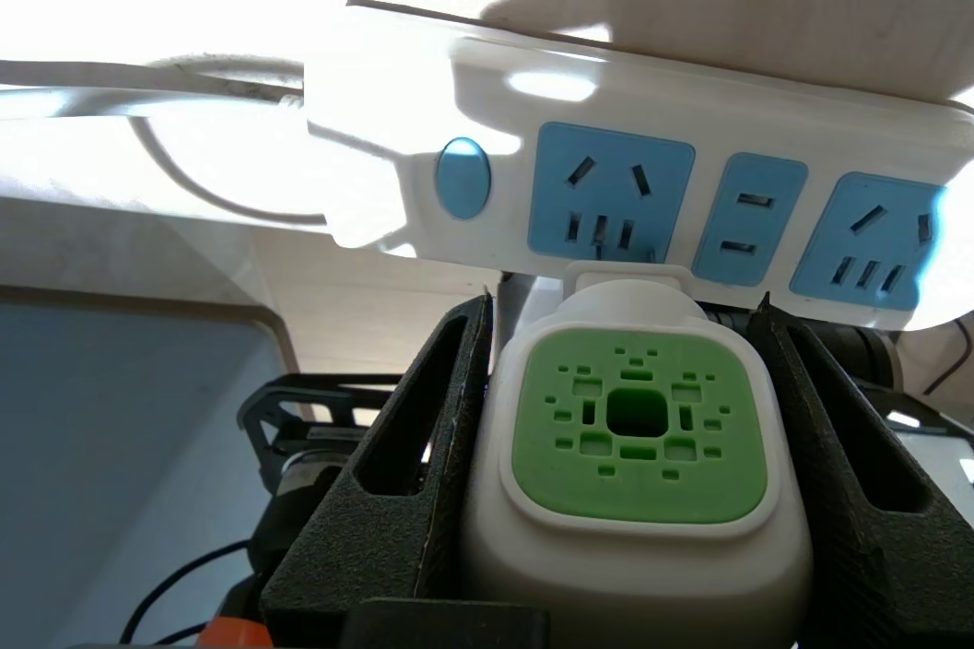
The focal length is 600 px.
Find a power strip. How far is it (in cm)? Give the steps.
Position in the image: (679, 185)
Endpoints: (309, 119), (964, 221)
Size in the image = √((964 − 309)² + (221 − 119)²) = 663 px
Real size ≈ 15.9 cm
Depth = focal length × real size ÷ size in the image = 600 × 15.9 ÷ 663 = 14.4 cm
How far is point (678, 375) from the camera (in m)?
0.087
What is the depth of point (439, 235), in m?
0.158
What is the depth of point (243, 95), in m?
0.167
